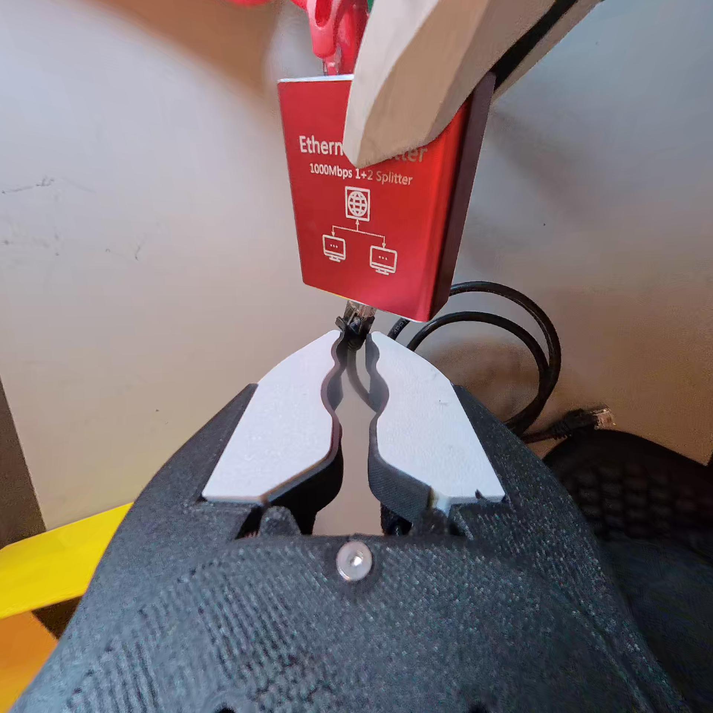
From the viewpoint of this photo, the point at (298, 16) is 17 cm away.
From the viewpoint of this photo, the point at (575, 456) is 22 cm away.
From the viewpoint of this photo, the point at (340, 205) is 9 cm away.
